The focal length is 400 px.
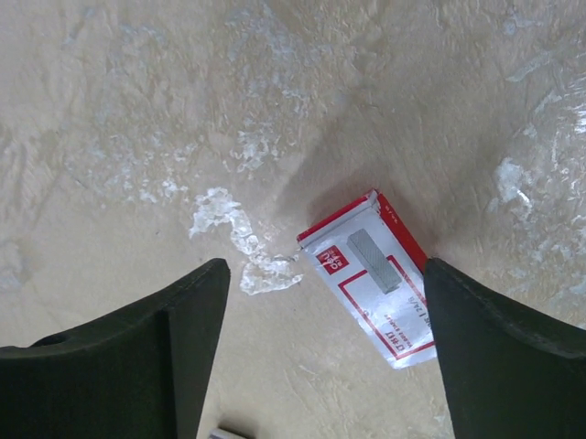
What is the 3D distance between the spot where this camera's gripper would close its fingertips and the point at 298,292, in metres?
0.043

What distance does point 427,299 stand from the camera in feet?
0.460

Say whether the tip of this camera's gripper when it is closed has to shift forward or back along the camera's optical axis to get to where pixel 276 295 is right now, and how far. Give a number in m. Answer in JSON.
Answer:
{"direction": "forward", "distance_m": 0.044}

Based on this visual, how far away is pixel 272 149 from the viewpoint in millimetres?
166

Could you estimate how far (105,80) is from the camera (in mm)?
180

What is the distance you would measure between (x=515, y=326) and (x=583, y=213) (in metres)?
0.085

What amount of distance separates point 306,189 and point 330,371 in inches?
3.79

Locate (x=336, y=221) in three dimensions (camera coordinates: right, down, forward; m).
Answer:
(0.017, 0.001, 0.149)

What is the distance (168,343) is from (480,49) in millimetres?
130

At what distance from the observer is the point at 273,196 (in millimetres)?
174

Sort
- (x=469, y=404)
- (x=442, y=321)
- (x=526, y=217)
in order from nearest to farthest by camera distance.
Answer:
(x=469, y=404), (x=442, y=321), (x=526, y=217)

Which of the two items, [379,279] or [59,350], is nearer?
[59,350]

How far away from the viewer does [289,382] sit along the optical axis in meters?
0.211

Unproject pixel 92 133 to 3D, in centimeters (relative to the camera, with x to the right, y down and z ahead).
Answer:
(-9.2, -4.0, 19.3)

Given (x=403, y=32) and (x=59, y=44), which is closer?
(x=403, y=32)

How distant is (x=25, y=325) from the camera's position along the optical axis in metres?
0.266

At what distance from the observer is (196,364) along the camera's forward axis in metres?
0.116

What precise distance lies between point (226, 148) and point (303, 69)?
0.155ft

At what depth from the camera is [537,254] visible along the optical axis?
0.145 meters

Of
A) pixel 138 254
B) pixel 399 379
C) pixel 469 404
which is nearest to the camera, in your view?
pixel 469 404

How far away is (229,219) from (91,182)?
0.244 feet

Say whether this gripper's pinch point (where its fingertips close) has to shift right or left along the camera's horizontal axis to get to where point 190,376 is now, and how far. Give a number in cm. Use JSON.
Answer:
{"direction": "left", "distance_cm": 4.0}

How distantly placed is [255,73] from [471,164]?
8.9 cm

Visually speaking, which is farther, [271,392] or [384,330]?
[271,392]

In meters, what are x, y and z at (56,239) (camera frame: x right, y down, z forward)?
(-0.128, 0.011, 0.227)

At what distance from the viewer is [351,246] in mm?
150

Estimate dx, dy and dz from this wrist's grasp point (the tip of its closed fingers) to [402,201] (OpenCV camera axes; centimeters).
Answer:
(3.1, -2.5, 0.6)
